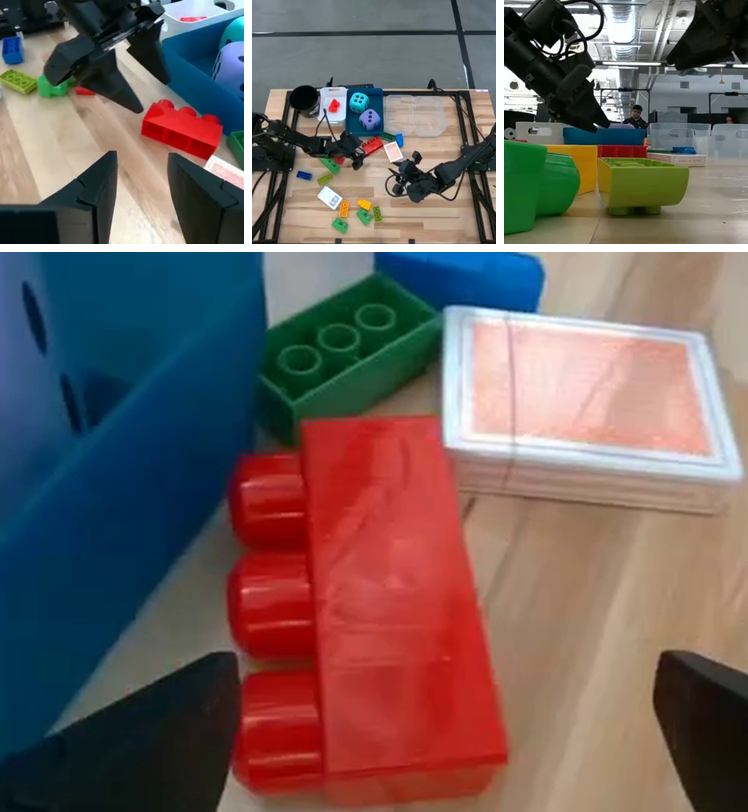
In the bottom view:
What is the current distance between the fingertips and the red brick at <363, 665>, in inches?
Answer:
Distance from the fingertips to the red brick at <363, 665>: 1.4 inches.
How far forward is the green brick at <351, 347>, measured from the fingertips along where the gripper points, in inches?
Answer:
The along-axis distance from the fingertips to the green brick at <351, 347> works out to 4.7 inches.
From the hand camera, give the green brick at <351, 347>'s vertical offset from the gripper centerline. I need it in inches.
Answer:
In the gripper's frame, the green brick at <351, 347>'s up/down displacement from the approach line is 2.0 inches up.
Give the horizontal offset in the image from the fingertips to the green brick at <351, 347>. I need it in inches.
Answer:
Measured sideways from the fingers, the position of the green brick at <351, 347> is 1.0 inches to the left.
